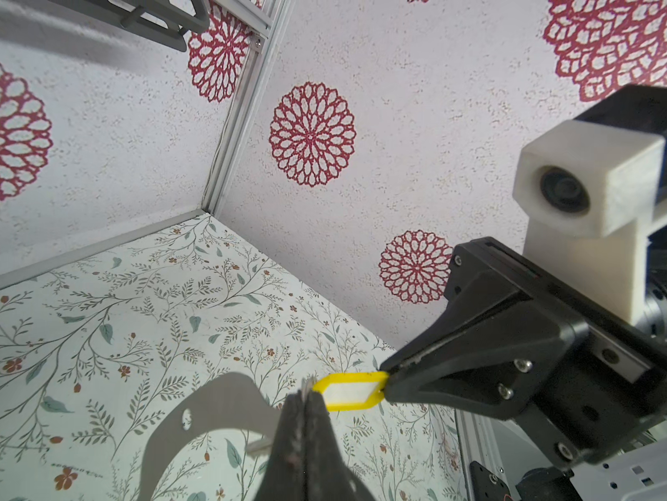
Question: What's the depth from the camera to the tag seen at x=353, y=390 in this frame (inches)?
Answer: 5.2 in.

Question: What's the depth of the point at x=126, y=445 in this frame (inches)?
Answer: 11.0 in.

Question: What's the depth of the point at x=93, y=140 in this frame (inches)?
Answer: 15.0 in.

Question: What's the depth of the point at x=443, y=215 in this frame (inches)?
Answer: 24.9 in.

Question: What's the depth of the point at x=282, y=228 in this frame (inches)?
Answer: 28.9 in.

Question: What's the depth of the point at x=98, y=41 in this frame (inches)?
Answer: 12.7 in.

